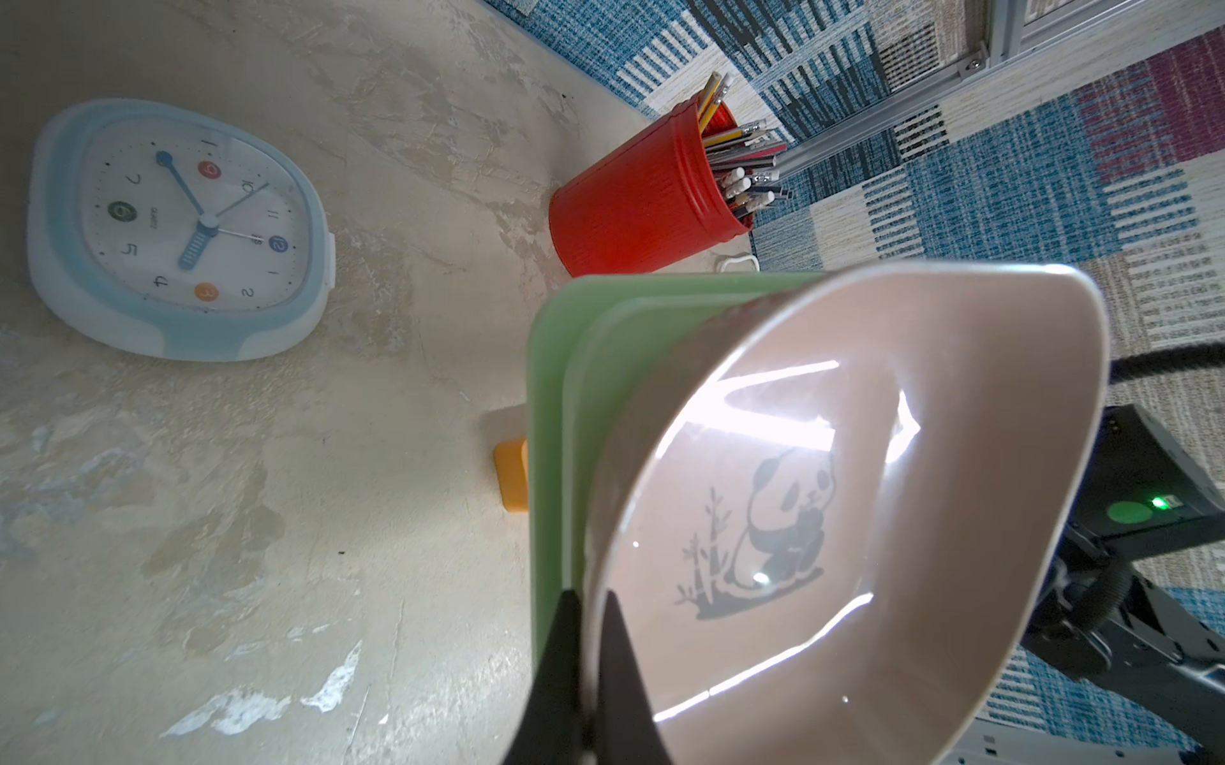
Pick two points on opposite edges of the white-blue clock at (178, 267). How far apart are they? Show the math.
Physical size ≈ 10.0 cm
Endpoints: (172, 359), (190, 112)
Size in pixels = √((190 − 172)² + (359 − 112)²) = 248 px
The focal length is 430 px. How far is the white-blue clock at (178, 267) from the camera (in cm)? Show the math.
Depth = focal length × physical size / size in pixels = 430 × 10.0 / 248 = 17.3 cm
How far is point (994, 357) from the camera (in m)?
0.10
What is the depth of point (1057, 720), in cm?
60.8
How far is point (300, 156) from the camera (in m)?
0.25
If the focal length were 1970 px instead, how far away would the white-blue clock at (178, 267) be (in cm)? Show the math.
Depth = focal length × physical size / size in pixels = 1970 × 10.0 / 248 = 79.4 cm
